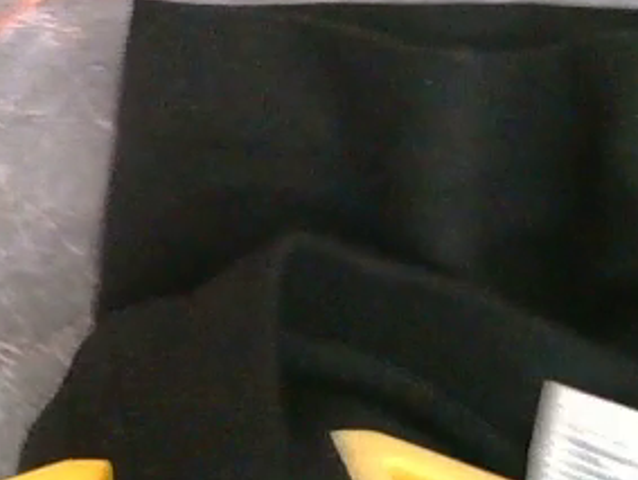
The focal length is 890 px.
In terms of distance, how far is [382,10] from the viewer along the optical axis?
0.17m

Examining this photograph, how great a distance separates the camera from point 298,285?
14.9 centimetres

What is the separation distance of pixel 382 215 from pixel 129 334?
4.8 centimetres

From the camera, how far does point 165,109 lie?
0.15m

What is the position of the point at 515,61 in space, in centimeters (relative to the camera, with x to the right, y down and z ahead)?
(3.5, -3.2, 16.3)

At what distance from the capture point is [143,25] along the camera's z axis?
0.501 feet

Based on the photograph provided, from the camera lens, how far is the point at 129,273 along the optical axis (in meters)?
0.15

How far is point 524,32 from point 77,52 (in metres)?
0.09

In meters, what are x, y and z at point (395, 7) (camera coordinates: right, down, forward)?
(0.014, -0.044, 0.166)

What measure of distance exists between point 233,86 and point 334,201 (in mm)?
27

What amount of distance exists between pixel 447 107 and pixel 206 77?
4.2cm

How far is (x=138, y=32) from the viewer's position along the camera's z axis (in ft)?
0.50

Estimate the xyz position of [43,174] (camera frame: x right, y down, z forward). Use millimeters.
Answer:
(-47, -11, 147)

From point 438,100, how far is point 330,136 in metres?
0.02

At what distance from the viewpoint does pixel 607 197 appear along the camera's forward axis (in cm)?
16.1

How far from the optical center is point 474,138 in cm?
15.8

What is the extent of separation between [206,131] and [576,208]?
0.219 feet

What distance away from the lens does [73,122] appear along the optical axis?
0.15 metres
